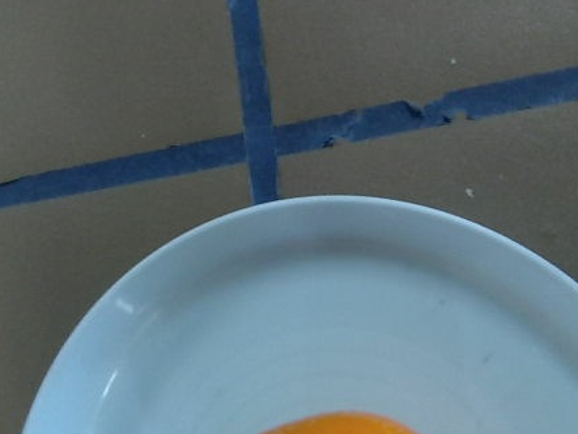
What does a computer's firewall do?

Filters network traffic

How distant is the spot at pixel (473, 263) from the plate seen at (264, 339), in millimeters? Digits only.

64

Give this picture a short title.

White plate by crossed blue tape

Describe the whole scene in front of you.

A shiny white plate fills the lower part of the view, with the rounded top of an orange item showing at the bottom edge. Behind it is a brown surface with two strips of blue tape that cross, one of them torn in places. A few small pale specks are scattered on the surface.

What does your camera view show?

It shows part of a white plate with something orange on it, resting on a brown surface marked with crossing strips of blue tape.

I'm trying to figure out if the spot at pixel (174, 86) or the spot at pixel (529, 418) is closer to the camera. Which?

spot at pixel (529, 418)

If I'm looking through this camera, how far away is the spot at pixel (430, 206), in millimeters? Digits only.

183

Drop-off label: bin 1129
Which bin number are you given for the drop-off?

Bin 1129

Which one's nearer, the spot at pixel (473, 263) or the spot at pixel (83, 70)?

spot at pixel (473, 263)

